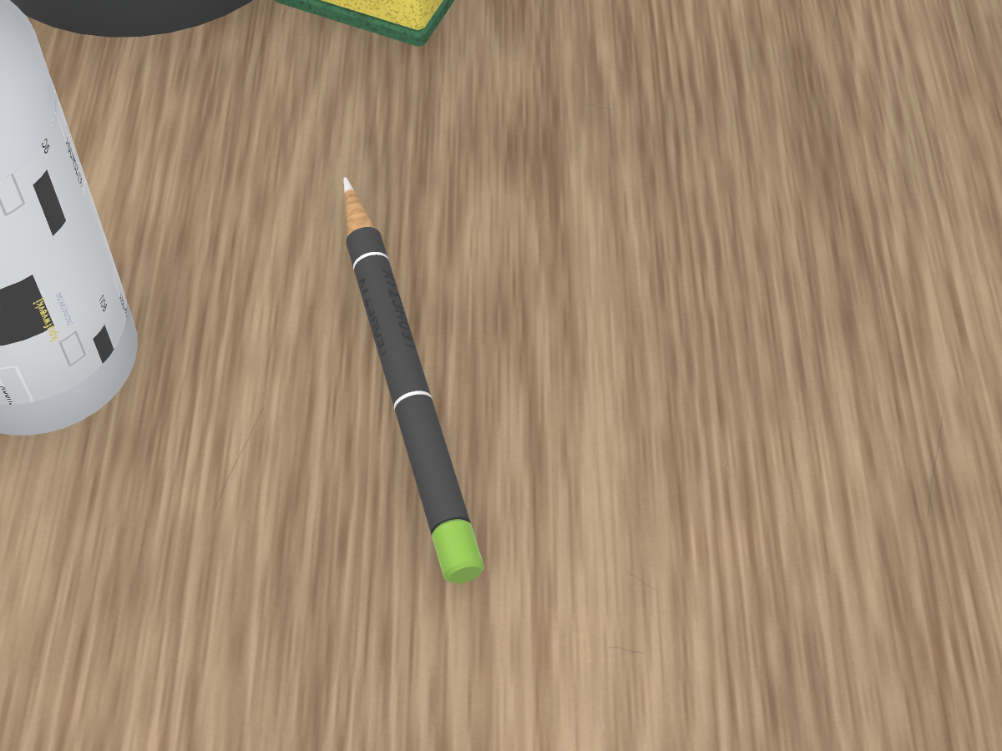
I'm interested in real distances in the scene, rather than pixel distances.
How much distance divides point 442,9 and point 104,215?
13.0 centimetres

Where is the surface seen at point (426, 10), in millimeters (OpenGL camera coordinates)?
(-24, 117, -439)

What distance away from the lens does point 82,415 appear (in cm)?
36.5

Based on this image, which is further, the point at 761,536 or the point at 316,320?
the point at 316,320

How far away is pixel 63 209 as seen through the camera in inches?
12.45

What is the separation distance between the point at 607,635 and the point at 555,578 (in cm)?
1.9

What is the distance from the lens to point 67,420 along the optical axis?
0.363m

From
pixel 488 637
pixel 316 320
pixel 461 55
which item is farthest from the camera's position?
pixel 461 55

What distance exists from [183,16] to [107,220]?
0.276ft

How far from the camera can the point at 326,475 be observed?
14.11 inches

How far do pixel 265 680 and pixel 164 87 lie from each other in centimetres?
20.4

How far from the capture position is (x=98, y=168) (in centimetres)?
41.7

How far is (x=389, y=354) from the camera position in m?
0.369

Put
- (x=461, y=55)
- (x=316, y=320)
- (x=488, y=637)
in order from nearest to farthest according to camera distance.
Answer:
(x=488, y=637) < (x=316, y=320) < (x=461, y=55)

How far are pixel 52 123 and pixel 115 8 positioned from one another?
0.500ft

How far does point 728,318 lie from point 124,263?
0.174 metres

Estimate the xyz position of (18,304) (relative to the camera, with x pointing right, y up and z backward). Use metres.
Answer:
(-0.113, 0.017, -0.322)

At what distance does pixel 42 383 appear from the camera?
1.139ft

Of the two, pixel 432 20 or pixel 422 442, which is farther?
pixel 432 20

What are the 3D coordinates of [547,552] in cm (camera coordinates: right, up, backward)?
(1.2, -4.5, -34.7)

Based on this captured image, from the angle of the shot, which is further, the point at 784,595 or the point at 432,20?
the point at 432,20

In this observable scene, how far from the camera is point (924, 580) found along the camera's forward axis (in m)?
0.344

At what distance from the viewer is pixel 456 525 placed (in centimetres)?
33.9
